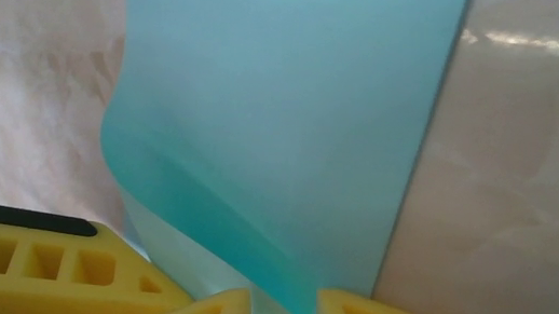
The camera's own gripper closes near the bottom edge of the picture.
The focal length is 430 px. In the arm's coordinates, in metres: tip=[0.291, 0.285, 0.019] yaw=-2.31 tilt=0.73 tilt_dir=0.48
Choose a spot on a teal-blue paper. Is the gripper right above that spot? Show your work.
Teal-blue paper: at (295, 13)
Where the gripper would land: (307, 292)
Offset right in the picture ≈ -0.003 m
Offset up in the picture ≈ 0.062 m
Picture right, in the arm's axes = (cos(yaw), sin(yaw)) = (cos(-2.31), sin(-2.31)) = (-0.674, -0.739)
Picture up, in the arm's axes = (-sin(yaw), cos(yaw)) = (0.739, -0.674)
Move = offset right × picture right + offset up × picture up = -0.003 × (-0.674, -0.739) + 0.062 × (0.739, -0.674) = (0.048, -0.040) m
Goal = tip + move = (0.291, 0.285) + (0.048, -0.040) = (0.339, 0.245) m
Length of the move = √(0.048² + (-0.040)²) = 0.062 m
Lined up (within 0.02 m)? 0.062 ≥ 0.02, so no
